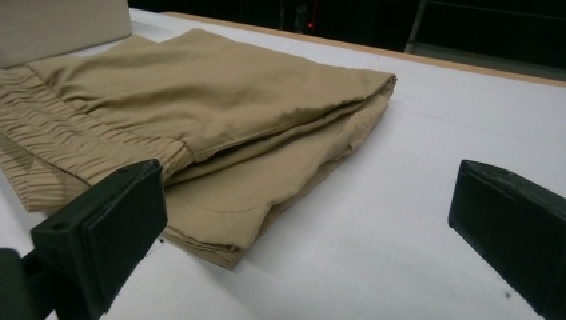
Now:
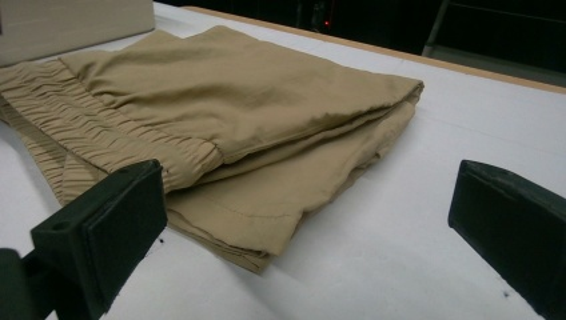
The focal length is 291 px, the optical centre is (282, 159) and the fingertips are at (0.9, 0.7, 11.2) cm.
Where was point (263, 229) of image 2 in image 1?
[232, 223]
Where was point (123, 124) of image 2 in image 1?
[94, 128]
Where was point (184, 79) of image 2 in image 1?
[158, 81]
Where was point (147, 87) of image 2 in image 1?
[119, 91]
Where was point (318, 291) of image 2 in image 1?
[290, 282]
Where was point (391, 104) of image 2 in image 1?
[364, 98]
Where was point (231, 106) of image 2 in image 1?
[206, 106]
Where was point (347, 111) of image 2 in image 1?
[319, 105]
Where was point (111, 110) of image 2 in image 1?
[82, 114]
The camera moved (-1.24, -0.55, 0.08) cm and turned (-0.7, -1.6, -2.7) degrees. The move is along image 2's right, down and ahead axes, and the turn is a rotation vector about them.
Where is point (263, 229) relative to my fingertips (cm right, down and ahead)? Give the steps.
Same point in image 1: (232, 223)
Lens distortion: small
With the camera's turn undone = (232, 223) rotated by (0.7, 1.6, 2.7) degrees = (238, 217)
Shift in x = 238 - 263 = -25 px
Pixels from centre = 238 - 282 = -44 px
Depth = (focal length * move right - pixels from centre * move ahead) / shift = (291 * (-1.24) - (-44) * 0.08) / (-25) = (-360.84 - (-3.52)) / (-25) = -357.32 / (-25) = 14.3 cm
Right of the camera = (x - centre x) * depth / focal length = (263 - 282) * 14.3 / 291 = -0.9 cm
Down from the camera = (y - centre y) * depth / focal length = (229 - 159) * 14.3 / 291 = 3.4 cm
From the fingertips = (right, down, depth) - fingertips = (-0.9, 3.4, 14.3) - (0.9, 0.7, 11.2) = (-1.8, 2.7, 3.1) cm
Between the fingers? no
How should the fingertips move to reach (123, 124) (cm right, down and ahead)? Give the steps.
Same point in image 1: (94, 128)
Lens distortion: small, but the shift is too small to rely on once the turn is undone
Estimated depth: about 21.4 cm
Right of the camera = (x - centre x) * depth / focal length = (123 - 282) * 21.4 / 291 = -11.7 cm
Down from the camera = (y - centre y) * depth / focal length = (124 - 159) * 21.4 / 291 = -2.6 cm
From the fingertips = (right, down, depth) - fingertips = (-11.7, -2.6, 21.4) - (0.9, 0.7, 11.2) = (-12.6, -3.3, 10.2) cm
Between the fingers? no
